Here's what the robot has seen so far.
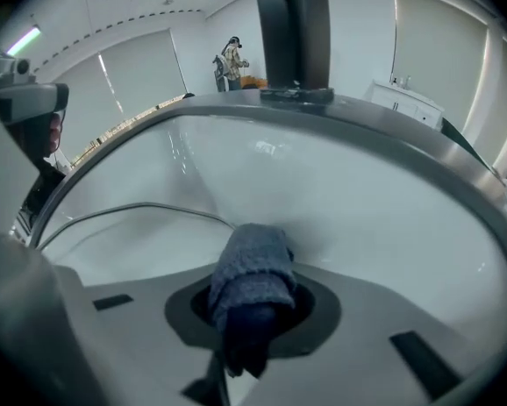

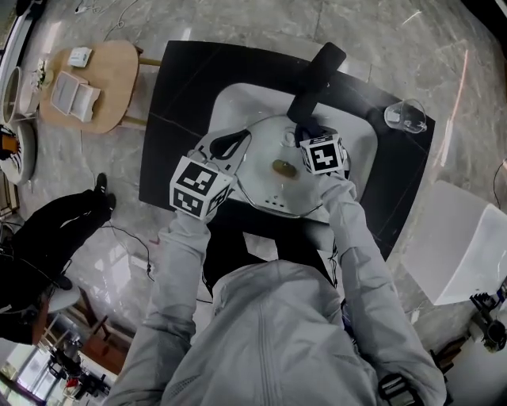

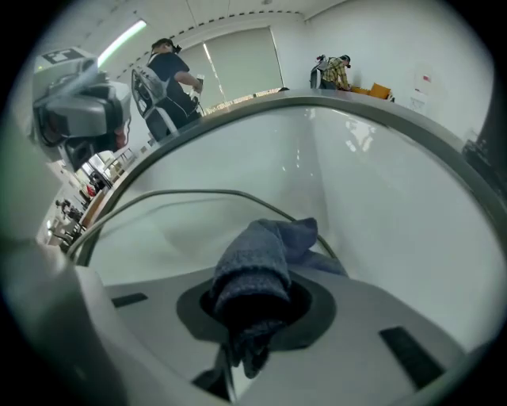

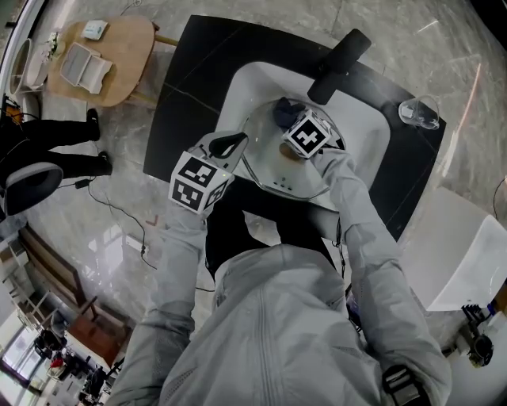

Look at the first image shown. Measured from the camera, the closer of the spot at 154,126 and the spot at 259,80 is the spot at 154,126.
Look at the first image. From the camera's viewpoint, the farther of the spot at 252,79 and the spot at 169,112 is the spot at 252,79.
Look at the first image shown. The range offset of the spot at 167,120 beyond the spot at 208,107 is 5.4 centimetres.
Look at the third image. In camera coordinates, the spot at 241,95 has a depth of 259.1 centimetres.
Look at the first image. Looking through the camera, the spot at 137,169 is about 19.4 centimetres away.
